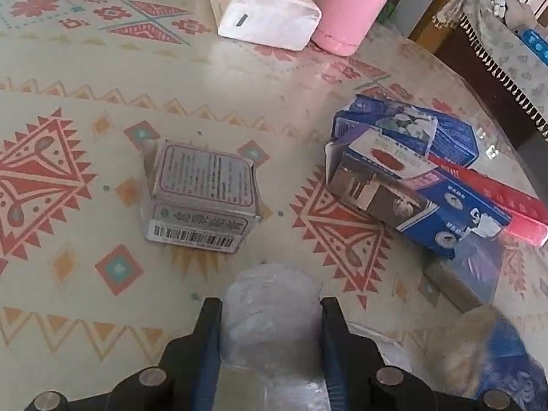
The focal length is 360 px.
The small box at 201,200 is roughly 0.05 meters across.
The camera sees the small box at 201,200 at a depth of 0.15 meters.
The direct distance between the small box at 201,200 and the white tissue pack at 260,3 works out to 0.23 meters.
